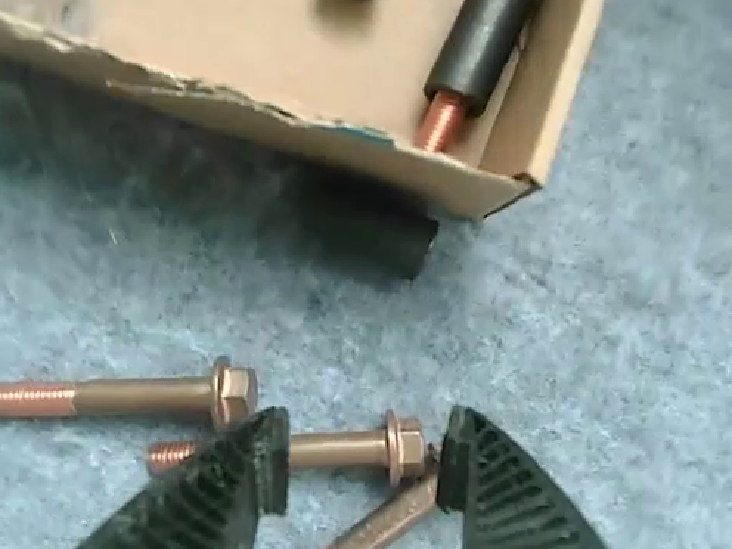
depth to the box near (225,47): 0.190 m
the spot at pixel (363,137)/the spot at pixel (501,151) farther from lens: the spot at pixel (501,151)
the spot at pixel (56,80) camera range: 0.188 m
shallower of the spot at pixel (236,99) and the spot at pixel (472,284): the spot at pixel (236,99)
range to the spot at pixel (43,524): 0.178 m
